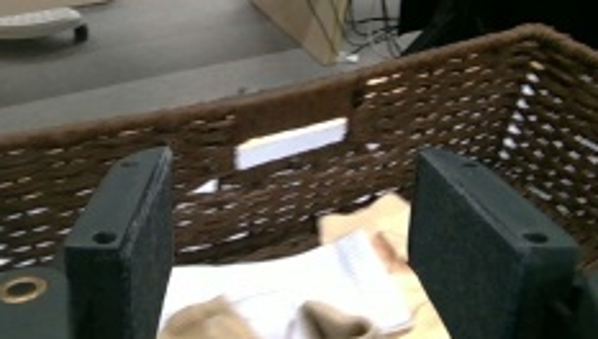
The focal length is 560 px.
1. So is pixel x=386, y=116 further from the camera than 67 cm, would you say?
No
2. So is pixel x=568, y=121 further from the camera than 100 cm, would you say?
No
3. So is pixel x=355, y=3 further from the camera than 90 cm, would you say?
Yes
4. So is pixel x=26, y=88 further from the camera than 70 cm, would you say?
Yes
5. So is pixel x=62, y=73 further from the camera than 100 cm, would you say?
Yes
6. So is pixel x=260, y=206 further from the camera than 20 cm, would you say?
Yes
